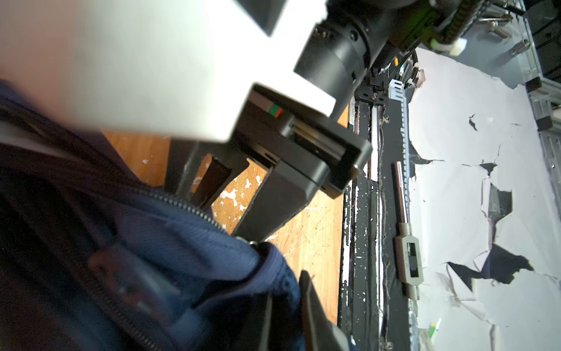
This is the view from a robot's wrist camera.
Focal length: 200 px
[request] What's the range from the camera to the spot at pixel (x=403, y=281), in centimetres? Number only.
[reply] 31.2
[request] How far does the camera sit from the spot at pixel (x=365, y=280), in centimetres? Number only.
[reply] 31.1
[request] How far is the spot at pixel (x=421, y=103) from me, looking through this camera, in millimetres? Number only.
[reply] 424
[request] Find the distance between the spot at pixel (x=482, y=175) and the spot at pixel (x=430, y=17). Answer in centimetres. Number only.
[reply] 43.9
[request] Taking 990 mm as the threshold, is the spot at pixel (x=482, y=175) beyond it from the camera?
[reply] No.
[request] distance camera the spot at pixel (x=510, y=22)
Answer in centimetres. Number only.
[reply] 57.2
